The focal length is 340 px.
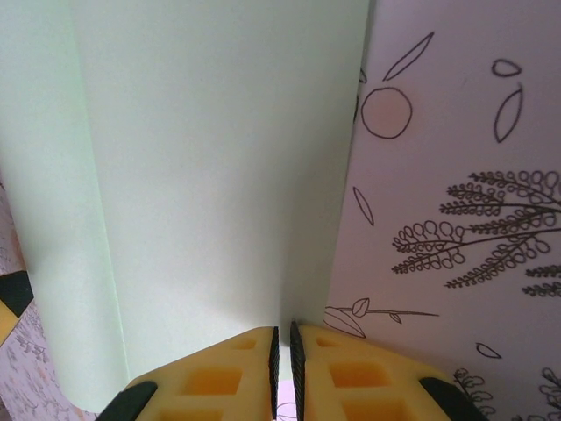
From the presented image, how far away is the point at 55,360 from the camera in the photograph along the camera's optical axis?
0.172 metres

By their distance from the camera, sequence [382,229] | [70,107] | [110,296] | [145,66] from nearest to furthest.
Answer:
[382,229] → [145,66] → [70,107] → [110,296]

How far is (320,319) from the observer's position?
8.6 centimetres

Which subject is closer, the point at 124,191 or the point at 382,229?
the point at 382,229

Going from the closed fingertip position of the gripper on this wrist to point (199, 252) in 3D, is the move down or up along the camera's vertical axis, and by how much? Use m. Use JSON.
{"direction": "up", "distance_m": 0.023}

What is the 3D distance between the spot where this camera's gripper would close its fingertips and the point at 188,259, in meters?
0.040

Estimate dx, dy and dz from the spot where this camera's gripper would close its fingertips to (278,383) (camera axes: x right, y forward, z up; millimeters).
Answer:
(-3, 10, -17)

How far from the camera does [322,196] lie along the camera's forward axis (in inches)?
2.91

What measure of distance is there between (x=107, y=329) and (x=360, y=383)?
132 millimetres

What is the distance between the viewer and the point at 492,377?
0.066 metres

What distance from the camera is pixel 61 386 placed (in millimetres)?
180

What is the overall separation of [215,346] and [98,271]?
0.094 metres

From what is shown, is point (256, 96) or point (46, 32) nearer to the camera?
point (256, 96)

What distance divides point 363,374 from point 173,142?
0.075 meters

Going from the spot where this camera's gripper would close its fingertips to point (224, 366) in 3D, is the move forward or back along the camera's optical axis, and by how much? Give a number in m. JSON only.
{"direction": "back", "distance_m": 0.024}

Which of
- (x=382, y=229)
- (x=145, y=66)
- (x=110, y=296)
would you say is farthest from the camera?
(x=110, y=296)

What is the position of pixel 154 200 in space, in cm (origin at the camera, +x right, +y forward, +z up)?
(-4.1, 10.8, 0.3)

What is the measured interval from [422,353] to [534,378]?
0.76 inches

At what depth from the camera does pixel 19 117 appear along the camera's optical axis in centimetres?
11.8

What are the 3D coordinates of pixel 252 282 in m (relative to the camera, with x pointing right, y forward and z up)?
(-0.009, 0.095, -0.020)

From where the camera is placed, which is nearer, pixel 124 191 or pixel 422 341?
pixel 422 341

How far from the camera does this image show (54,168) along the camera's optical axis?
125 millimetres

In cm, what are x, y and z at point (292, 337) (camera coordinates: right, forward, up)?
(0.2, 8.5, -3.2)

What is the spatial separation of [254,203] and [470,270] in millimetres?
49

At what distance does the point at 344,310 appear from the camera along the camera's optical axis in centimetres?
8.1

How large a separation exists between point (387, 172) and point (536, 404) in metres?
0.051

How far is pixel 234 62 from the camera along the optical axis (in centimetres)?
7.5
